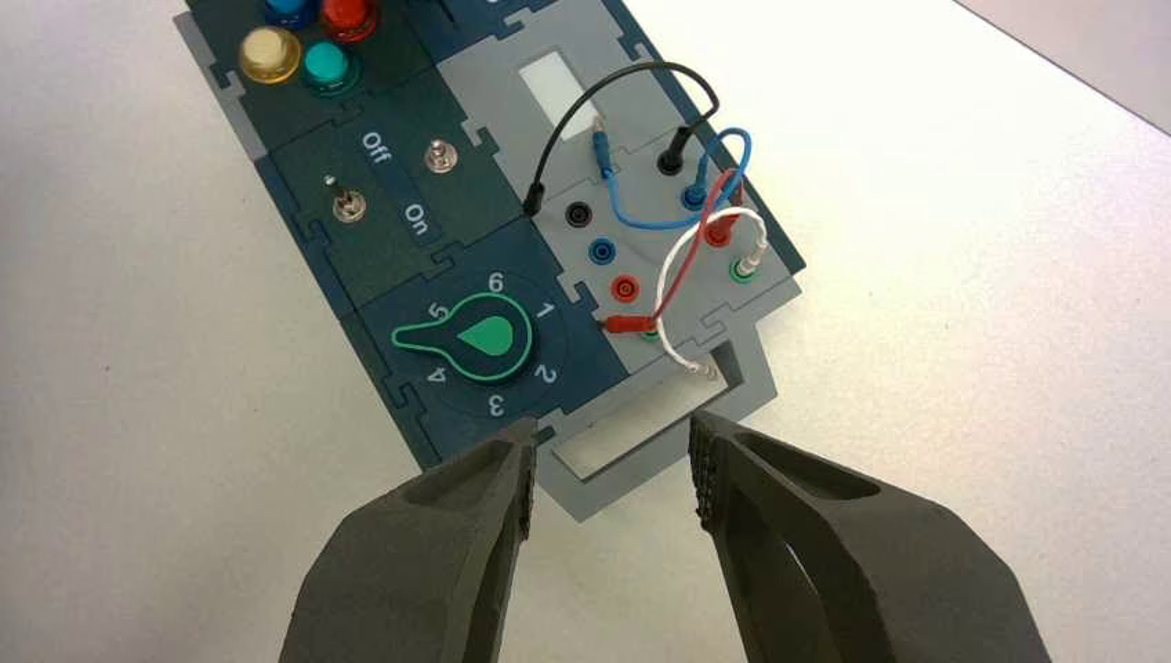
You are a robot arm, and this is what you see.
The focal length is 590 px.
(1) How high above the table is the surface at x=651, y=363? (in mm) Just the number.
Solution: 87
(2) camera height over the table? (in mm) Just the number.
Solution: 376
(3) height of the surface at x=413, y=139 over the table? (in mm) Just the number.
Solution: 88
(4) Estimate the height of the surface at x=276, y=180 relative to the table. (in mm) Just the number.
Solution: 87
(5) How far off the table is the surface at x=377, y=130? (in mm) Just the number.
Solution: 88
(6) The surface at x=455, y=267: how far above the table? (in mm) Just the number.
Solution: 87
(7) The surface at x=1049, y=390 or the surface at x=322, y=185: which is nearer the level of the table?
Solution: surface at x=1049, y=390
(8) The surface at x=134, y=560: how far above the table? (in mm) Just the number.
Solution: 0
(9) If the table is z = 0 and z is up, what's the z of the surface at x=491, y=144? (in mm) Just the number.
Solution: 88
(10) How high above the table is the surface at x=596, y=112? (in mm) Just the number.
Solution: 87
